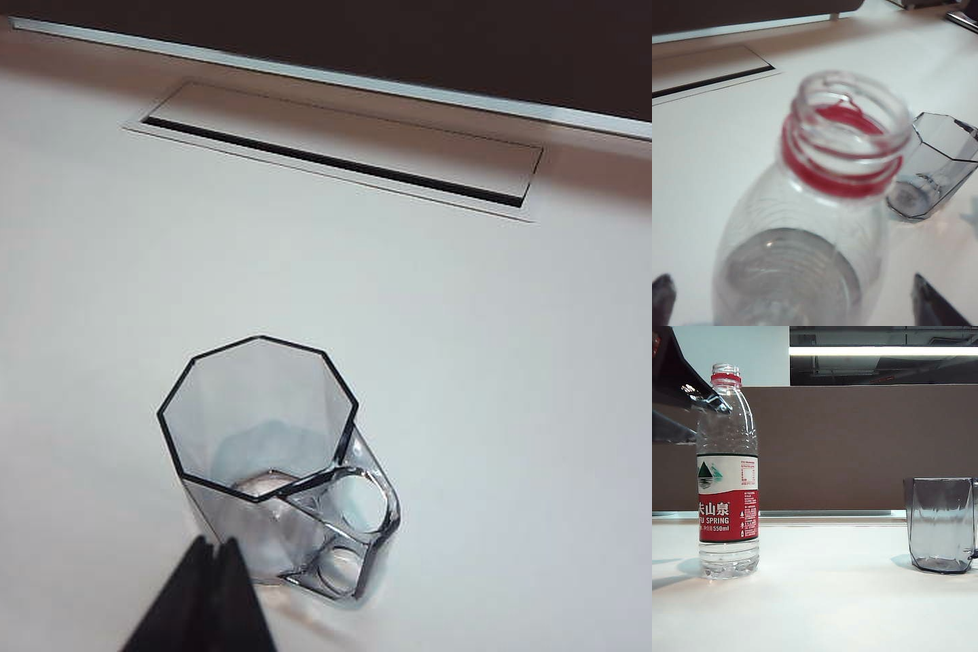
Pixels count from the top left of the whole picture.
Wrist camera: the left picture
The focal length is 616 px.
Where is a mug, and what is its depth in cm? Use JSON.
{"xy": [270, 456], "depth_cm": 33.1}
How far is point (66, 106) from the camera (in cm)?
65.4
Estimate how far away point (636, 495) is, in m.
0.326
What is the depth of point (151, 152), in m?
0.583
